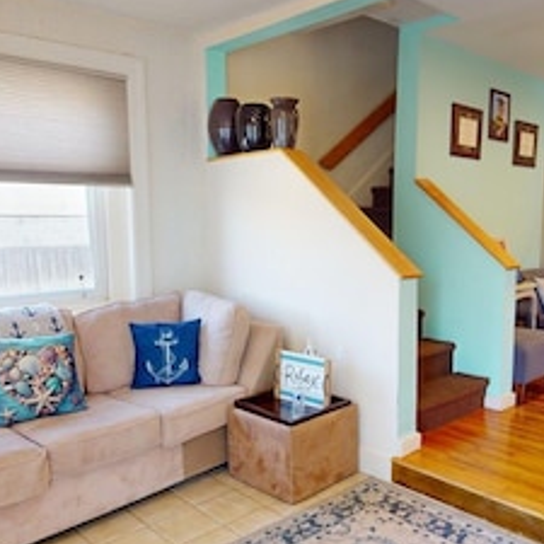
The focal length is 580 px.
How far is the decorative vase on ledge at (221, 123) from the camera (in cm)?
349.4
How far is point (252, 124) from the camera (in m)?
3.427
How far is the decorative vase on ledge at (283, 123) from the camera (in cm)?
331.1
